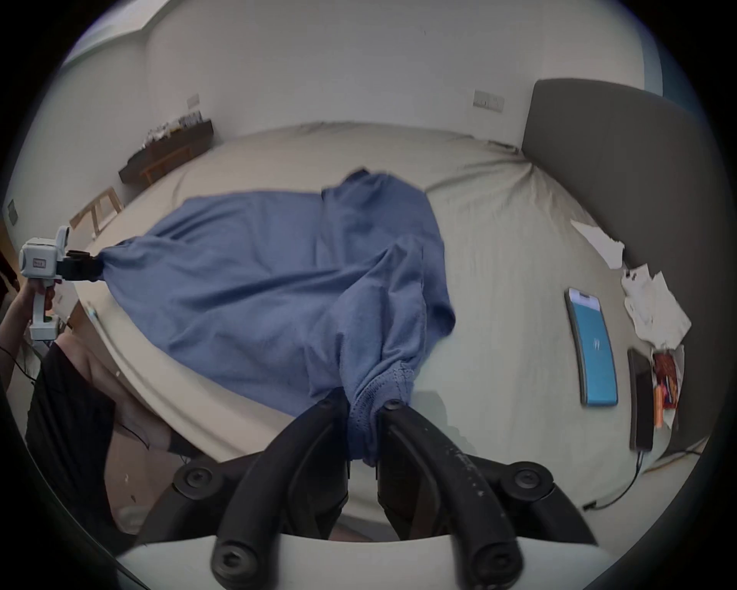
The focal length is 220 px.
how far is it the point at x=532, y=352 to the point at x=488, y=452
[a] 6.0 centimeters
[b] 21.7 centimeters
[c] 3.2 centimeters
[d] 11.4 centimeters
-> d
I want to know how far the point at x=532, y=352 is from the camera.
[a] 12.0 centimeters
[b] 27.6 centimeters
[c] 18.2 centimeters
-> c
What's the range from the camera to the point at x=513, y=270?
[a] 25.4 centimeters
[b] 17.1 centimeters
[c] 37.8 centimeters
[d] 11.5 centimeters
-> a
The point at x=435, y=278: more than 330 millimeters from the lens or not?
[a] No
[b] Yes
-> a
